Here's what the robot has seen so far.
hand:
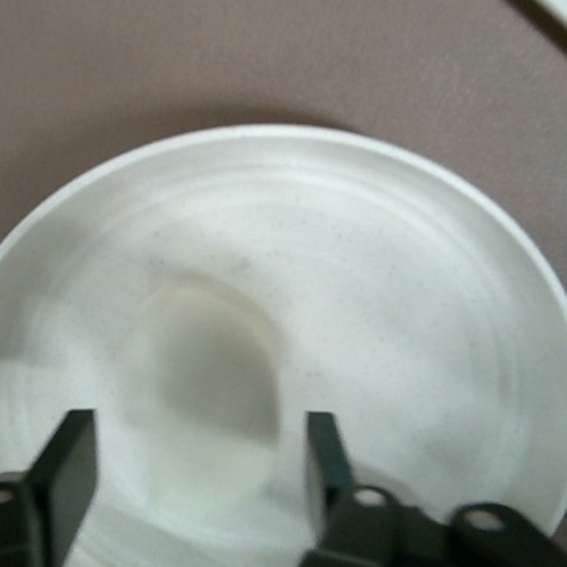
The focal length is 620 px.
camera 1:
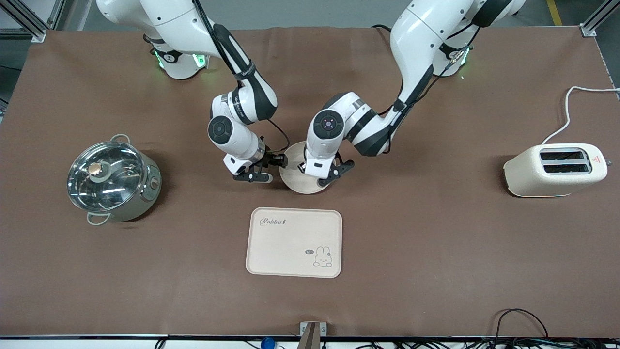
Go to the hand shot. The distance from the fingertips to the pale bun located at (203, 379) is 0.037 meters.
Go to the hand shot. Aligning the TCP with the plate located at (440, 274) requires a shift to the right.
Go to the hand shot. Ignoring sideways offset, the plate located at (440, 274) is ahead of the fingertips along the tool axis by 0.022 meters.
